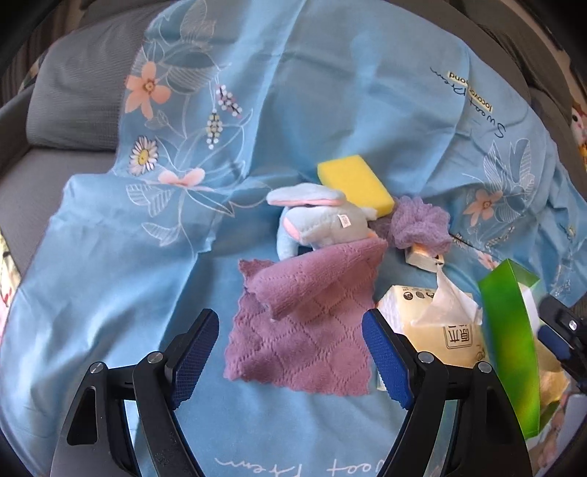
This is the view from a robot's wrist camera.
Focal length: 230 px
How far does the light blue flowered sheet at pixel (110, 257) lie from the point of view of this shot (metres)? 0.183
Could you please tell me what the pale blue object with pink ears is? A plush toy animal.
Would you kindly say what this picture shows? It shows a robot gripper facing a small group of soft toys and household items on a sofa covered with a floral sheet.
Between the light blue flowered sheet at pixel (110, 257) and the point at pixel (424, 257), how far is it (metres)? 0.366
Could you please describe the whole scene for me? A blue sheet printed with flowers and writing is draped over a grey sofa. A mauve cloth, a plush toy, a yellow block, a purple mesh puff, a tissue pack and a green and white box are gathered on it. Two dark gripper fingers reach in from the bottom of the view.
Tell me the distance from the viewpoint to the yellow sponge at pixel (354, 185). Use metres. 0.252
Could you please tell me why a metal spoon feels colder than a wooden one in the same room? Metal conducts heat away from your hand faster than wood does.
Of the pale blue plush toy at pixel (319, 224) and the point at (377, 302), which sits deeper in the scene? point at (377, 302)
